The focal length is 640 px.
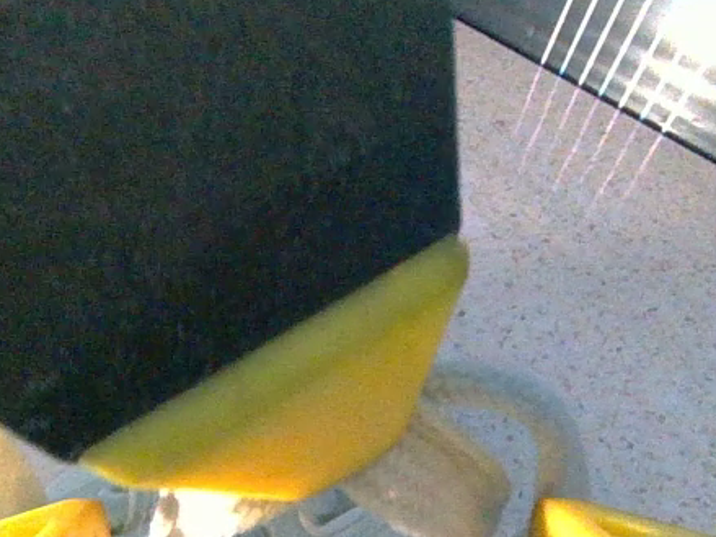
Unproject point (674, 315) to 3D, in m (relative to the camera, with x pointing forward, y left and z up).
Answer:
(0.330, -0.158, -0.024)

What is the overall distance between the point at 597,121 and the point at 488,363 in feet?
0.886

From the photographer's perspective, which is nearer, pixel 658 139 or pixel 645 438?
pixel 645 438

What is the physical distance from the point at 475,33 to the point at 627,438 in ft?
1.321

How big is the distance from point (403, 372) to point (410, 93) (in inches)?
1.06

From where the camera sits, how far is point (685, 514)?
0.244m

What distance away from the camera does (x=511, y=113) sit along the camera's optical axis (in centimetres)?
45.9

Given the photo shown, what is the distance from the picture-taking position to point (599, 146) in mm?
448

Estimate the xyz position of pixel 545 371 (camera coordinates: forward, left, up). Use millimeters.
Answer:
(283, -81, -45)

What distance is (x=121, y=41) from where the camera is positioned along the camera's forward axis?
0.038 metres

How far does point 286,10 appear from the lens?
0.042 m

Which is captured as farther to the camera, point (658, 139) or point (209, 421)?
point (658, 139)

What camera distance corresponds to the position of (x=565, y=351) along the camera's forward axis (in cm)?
29.5

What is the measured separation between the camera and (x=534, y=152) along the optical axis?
1.389ft

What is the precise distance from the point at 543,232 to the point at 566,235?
0.013 meters

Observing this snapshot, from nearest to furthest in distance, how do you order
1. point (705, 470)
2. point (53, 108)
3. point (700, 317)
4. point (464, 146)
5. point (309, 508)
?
point (53, 108)
point (309, 508)
point (705, 470)
point (700, 317)
point (464, 146)

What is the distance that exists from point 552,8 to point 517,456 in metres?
0.415

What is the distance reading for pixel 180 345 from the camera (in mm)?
46

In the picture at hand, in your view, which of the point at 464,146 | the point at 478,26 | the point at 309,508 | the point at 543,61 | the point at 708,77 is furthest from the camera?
the point at 478,26

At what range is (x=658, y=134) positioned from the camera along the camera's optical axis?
479mm

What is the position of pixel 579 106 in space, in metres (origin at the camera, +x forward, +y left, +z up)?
(0.490, -0.163, 0.119)

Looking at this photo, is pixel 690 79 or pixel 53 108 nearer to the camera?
pixel 53 108

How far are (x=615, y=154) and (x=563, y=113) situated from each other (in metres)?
0.052
